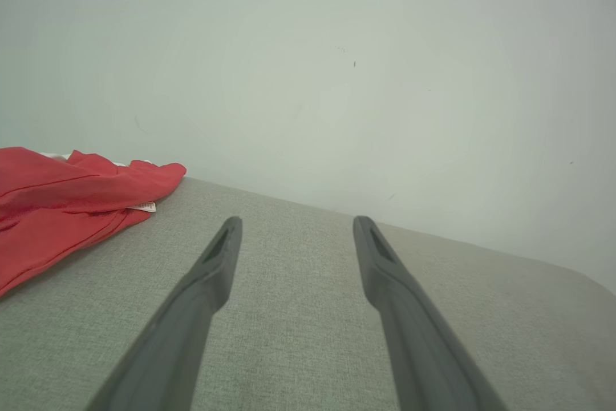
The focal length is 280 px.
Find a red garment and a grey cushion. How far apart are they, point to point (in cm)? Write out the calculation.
Red garment: at (49, 204), depth ≈ 23.2 cm
Grey cushion: at (26, 351), depth ≈ 17.9 cm
Difference in the image plane ≈ 10.9 cm
Depth difference = 23.2 − 17.9 = 5.3 cm
Straight-line distance = √(difference in the image plane² + depth difference²) = √(10.9² + 5.3²) = 12.1 cm
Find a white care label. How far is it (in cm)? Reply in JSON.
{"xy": [148, 207], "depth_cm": 33.3}
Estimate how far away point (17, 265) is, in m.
0.20
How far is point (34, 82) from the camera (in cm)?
53.9
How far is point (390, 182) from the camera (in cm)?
64.8
